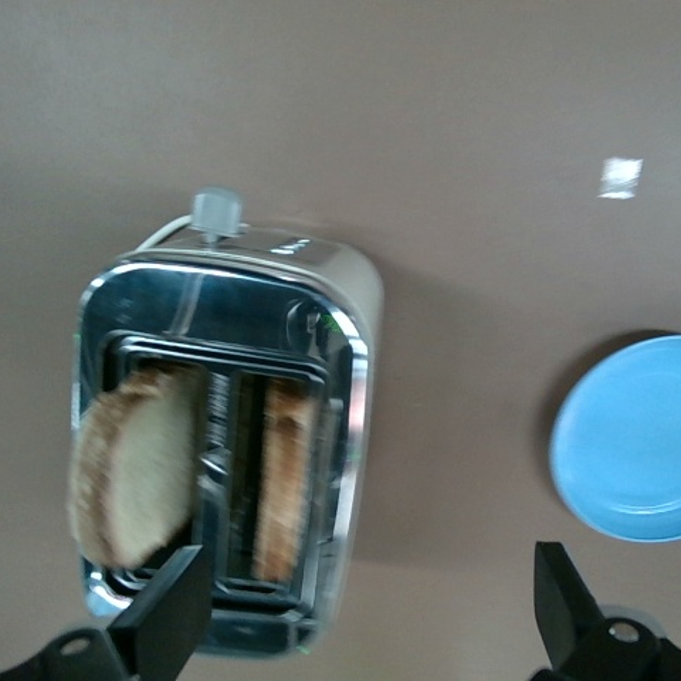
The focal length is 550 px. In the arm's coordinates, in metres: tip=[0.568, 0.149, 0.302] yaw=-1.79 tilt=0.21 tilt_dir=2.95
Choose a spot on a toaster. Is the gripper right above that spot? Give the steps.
Toaster: at (243, 304)
Spot straight below the gripper: (394, 311)
Error right in the image: about -0.070 m
Error up in the image: about 0.049 m
Image right, in the arm's axes = (cos(yaw), sin(yaw)) = (cos(-1.79), sin(-1.79)) = (-0.217, -0.976)
Image up, in the arm's axes = (-sin(yaw), cos(yaw)) = (0.976, -0.217)
Move = error right * image right + error up * image up = -0.070 * (-0.217, -0.976) + 0.049 * (0.976, -0.217) = (0.063, 0.058) m
New position = tip + move = (0.568, 0.149) + (0.063, 0.058) = (0.631, 0.207) m
Distance to move = sqrt(0.063^2 + 0.058^2) = 0.086 m
Lined up (within 0.02 m)? 0.086 >= 0.02, so no
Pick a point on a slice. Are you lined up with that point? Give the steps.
Slice: at (132, 454)
Spot straight below the gripper: (394, 311)
Error right in the image: about -0.121 m
Error up in the image: about -0.016 m
Image right, in the arm's axes = (cos(yaw), sin(yaw)) = (cos(-1.79), sin(-1.79)) = (-0.217, -0.976)
Image up, in the arm's axes = (-sin(yaw), cos(yaw)) = (0.976, -0.217)
Move = error right * image right + error up * image up = -0.121 * (-0.217, -0.976) + (-0.016) * (0.976, -0.217) = (0.011, 0.122) m
New position = tip + move = (0.568, 0.149) + (0.011, 0.122) = (0.579, 0.271) m
Distance to move = sqrt(0.011^2 + 0.122^2) = 0.122 m
Lined up (within 0.02 m)? 0.122 >= 0.02, so no
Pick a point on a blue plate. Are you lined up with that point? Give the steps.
Blue plate: at (666, 440)
Spot straight below the gripper: (394, 311)
Error right in the image: about 0.240 m
Error up in the image: about -0.123 m
Image right, in the arm's axes = (cos(yaw), sin(yaw)) = (cos(-1.79), sin(-1.79)) = (-0.217, -0.976)
Image up, in the arm's axes = (-sin(yaw), cos(yaw)) = (0.976, -0.217)
Move = error right * image right + error up * image up = 0.240 * (-0.217, -0.976) + (-0.123) * (0.976, -0.217) = (-0.172, -0.208) m
New position = tip + move = (0.568, 0.149) + (-0.172, -0.208) = (0.396, -0.059) m
Distance to move = sqrt((-0.172)^2 + (-0.208)^2) = 0.270 m
Lined up (within 0.02 m)? 0.270 >= 0.02, so no
